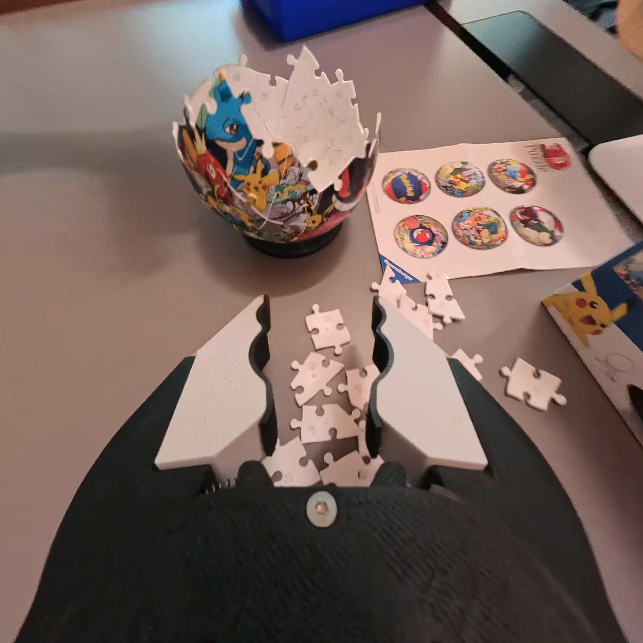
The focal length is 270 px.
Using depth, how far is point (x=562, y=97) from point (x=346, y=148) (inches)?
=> About 11.0 inches, straight-line.
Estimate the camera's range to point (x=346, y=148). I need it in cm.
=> Roughly 21.4 centimetres from the viewpoint.
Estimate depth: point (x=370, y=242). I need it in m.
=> It's 0.231 metres away.
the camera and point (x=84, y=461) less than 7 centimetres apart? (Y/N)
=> N
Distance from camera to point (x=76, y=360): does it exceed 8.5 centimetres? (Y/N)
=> Y
